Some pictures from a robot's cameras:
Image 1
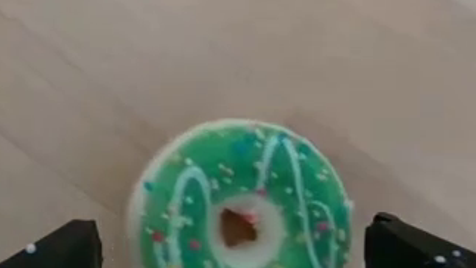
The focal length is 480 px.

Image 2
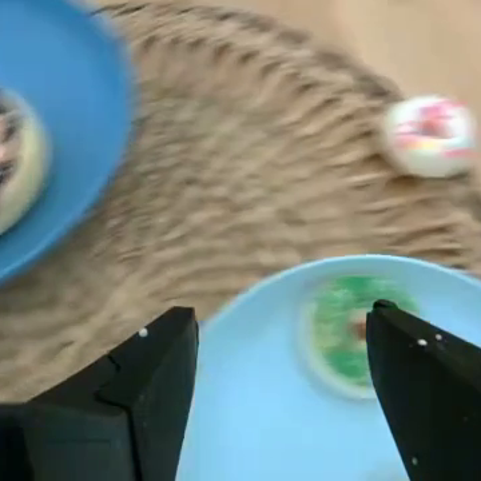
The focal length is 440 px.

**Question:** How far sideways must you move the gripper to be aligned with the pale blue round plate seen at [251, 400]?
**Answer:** Left 0.007 metres.

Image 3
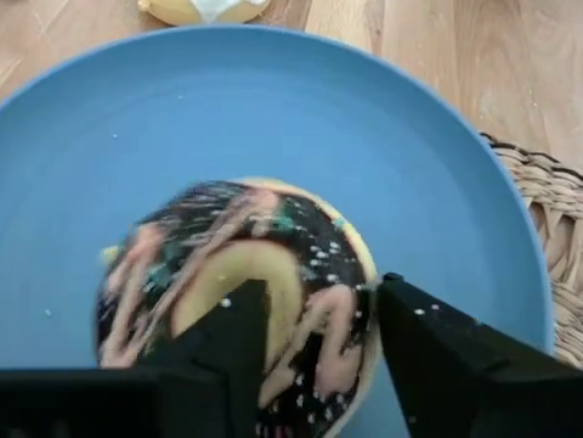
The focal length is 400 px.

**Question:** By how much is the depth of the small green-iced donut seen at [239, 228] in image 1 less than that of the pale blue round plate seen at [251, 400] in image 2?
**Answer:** 0.071 metres.

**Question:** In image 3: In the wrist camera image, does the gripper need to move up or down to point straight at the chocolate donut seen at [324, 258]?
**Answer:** Up.

